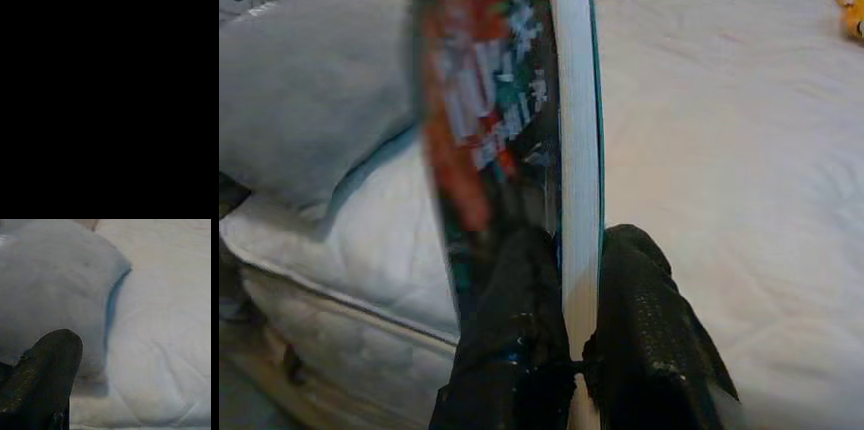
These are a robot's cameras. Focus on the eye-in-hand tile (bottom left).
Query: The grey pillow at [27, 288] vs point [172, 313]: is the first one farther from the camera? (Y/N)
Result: N
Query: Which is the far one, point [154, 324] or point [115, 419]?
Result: point [154, 324]
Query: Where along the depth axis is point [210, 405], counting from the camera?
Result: 35.5 cm
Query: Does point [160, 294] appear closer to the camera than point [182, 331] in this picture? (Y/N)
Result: N
